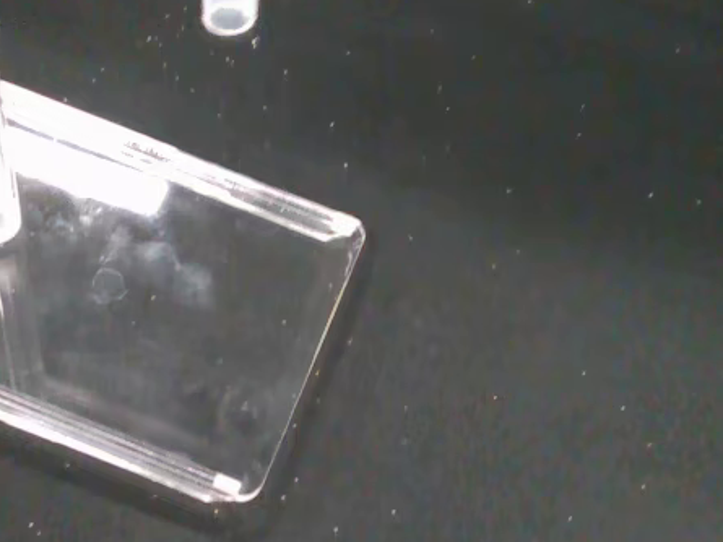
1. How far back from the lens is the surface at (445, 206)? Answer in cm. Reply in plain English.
The surface at (445, 206) lies at roughly 32.0 centimetres from the camera.
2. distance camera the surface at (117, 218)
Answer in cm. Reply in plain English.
The camera depth at the surface at (117, 218) is 28.9 centimetres.
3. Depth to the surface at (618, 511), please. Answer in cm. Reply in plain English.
From the lens, the surface at (618, 511) is about 27.3 centimetres away.
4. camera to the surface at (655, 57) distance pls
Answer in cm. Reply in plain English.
The surface at (655, 57) is at a depth of 38.0 centimetres.
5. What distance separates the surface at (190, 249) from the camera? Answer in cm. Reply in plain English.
The camera is separated from the surface at (190, 249) by 28.8 centimetres.
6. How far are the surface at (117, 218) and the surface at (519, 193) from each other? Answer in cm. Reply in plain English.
The vector from the surface at (117, 218) to the surface at (519, 193) has a length of 13.0 centimetres.
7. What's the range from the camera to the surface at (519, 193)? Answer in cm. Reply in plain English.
From the lens, the surface at (519, 193) is about 32.9 centimetres away.
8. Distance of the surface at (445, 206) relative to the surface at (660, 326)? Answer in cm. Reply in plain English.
The surface at (660, 326) and the surface at (445, 206) are 7.5 centimetres apart.
